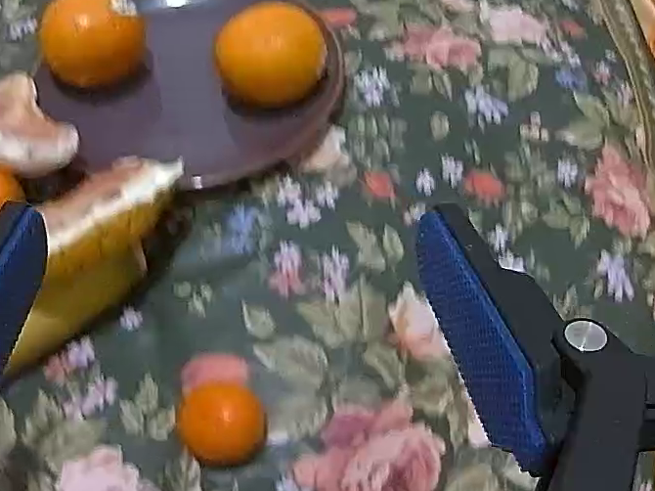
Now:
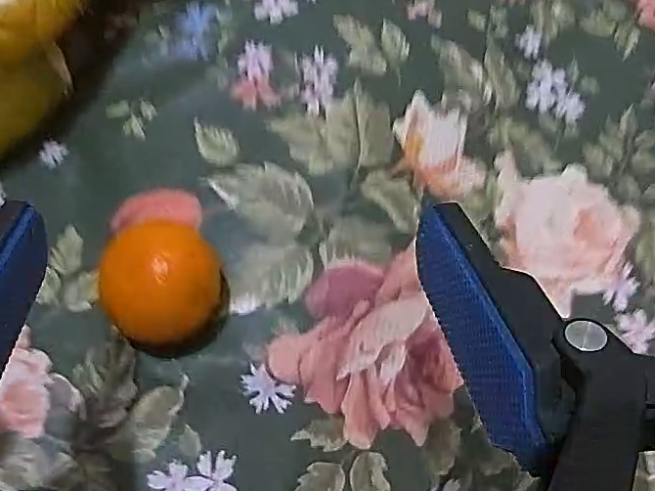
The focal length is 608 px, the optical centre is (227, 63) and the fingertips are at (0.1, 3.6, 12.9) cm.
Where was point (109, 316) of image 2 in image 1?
[182, 441]
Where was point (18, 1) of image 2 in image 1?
[118, 216]
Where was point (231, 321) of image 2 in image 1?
[269, 447]
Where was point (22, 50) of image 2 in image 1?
[118, 250]
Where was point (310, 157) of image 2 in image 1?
[327, 333]
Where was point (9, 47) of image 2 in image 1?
[110, 250]
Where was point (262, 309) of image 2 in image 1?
[291, 440]
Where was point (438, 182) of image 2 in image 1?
[419, 350]
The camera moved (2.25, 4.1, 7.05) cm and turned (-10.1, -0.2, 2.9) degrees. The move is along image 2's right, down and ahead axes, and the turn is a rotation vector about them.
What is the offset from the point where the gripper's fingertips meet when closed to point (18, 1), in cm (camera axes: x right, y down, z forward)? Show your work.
Match in image 1: (118, 216)
Lens distortion: too large to triangulate
Estimated depth ≈ 18.0 cm
Right of the camera ≈ -6.5 cm
Down from the camera ≈ -1.9 cm
From the fingertips = (right, down, depth) - fingertips = (-6.5, -1.9, 18.0) - (0.1, 3.6, 12.9) = (-6.6, -5.5, 5.1) cm
Between the fingers? no
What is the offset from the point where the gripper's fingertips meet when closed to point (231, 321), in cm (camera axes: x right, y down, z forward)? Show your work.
Match in image 1: (269, 447)
Lens distortion: too large to triangulate
Estimated depth ≈ 15.6 cm
Right of the camera ≈ 0.1 cm
Down from the camera ≈ 7.1 cm
From the fingertips = (right, down, depth) - fingertips = (0.1, 7.1, 15.6) - (0.1, 3.6, 12.9) = (0.0, 3.5, 2.7) cm
Between the fingers? no
